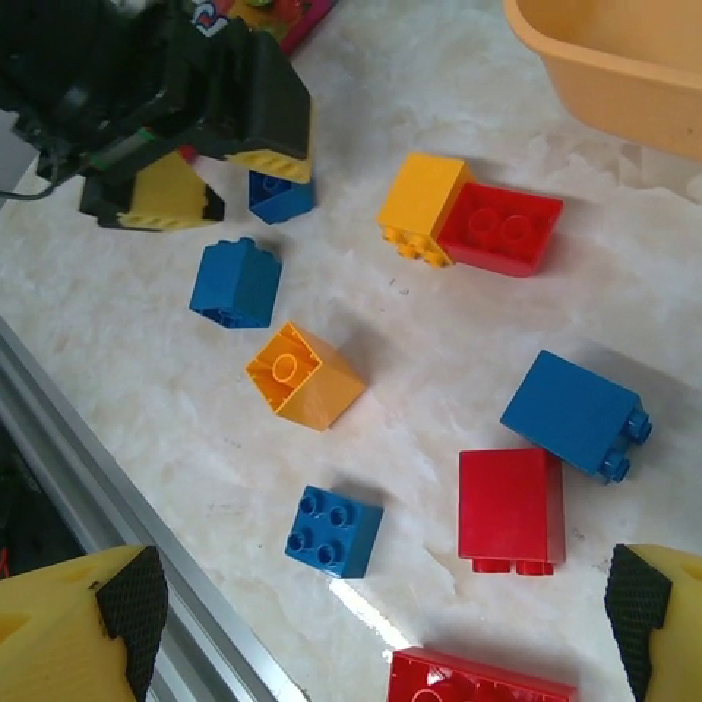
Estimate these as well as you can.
If a crop box centered on the orange brick near 304,376 were slid until it was centered on the red brick near 509,509, would it slide left or right? -> Right
If a robot asked for the item further left, in the camera's view, chose wrongly, which did it take, the red brick near 509,509 or the small blue brick near 334,531? -> The red brick
